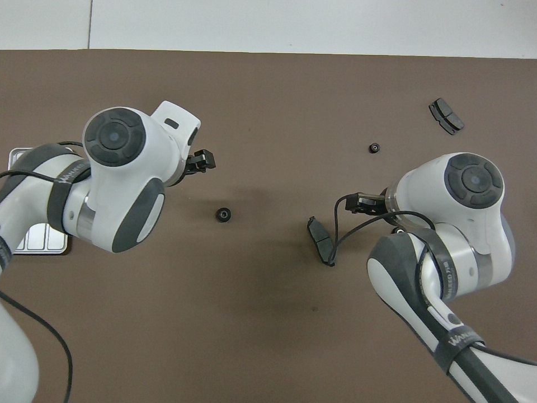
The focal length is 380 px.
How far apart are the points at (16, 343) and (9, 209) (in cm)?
16.1
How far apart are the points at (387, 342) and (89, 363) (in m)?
0.65
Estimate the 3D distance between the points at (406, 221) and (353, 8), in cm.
63.4
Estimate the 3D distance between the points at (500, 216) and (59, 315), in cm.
83.1
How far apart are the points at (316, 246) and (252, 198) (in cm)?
18.1
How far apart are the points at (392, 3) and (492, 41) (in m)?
0.26
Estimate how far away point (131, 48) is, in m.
0.93
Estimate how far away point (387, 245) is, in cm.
49.6
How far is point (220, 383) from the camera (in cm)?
82.4
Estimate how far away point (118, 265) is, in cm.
85.6
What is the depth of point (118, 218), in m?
0.46
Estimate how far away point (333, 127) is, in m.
0.90
